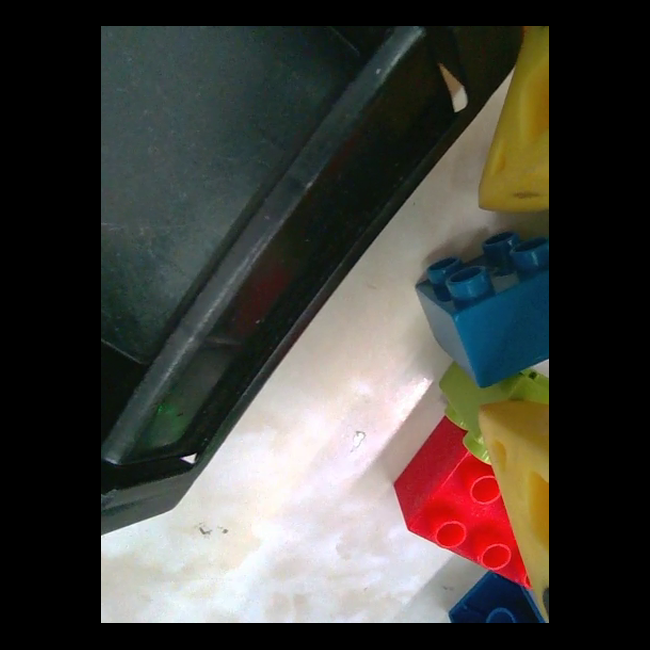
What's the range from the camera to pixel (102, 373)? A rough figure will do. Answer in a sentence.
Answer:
Measured from the camera, pixel (102, 373) is 0.11 m away.
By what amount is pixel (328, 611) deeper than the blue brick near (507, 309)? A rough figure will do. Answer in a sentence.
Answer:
The depth gap between the blue brick near (507, 309) and the farther pixel (328, 611) is 0.06 m.
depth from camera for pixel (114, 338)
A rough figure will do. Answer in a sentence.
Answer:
Relative to the camera, pixel (114, 338) sits at a depth of 0.12 m.
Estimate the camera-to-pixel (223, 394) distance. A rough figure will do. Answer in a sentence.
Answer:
Measured from the camera, pixel (223, 394) is 0.09 m away.
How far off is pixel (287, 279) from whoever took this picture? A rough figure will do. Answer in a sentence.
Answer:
Pixel (287, 279) has a depth from the camera of 0.08 m.
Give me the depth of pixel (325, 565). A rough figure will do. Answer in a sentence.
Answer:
Pixel (325, 565) sits 0.14 m from the camera.
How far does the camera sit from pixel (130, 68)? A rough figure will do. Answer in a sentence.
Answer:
Pixel (130, 68) is at a depth of 0.10 m.
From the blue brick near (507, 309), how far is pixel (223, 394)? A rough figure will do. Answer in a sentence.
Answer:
The distance separating the blue brick near (507, 309) and pixel (223, 394) is roughly 0.06 m.
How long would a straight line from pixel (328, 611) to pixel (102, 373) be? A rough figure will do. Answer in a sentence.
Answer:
Between pixel (328, 611) and pixel (102, 373), the distance is 0.11 m.
